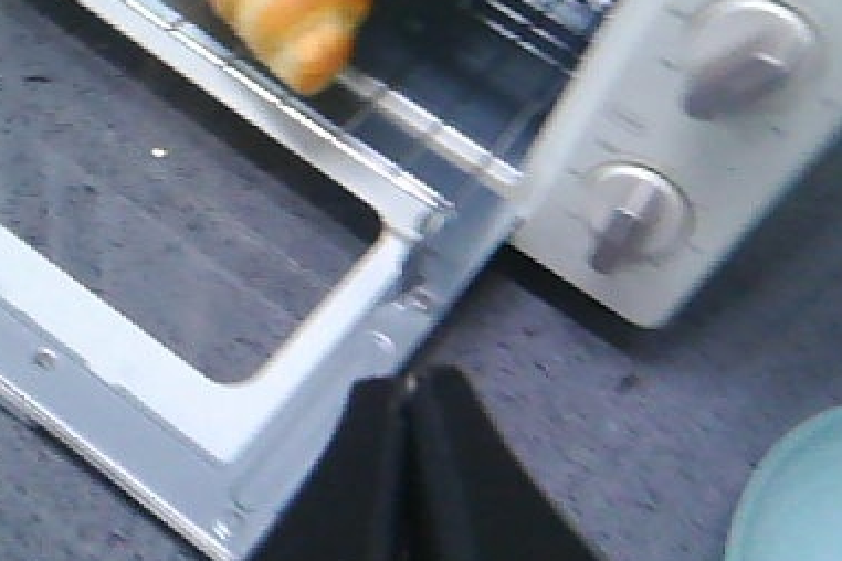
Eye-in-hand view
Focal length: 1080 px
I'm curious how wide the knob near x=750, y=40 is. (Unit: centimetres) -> 3.6
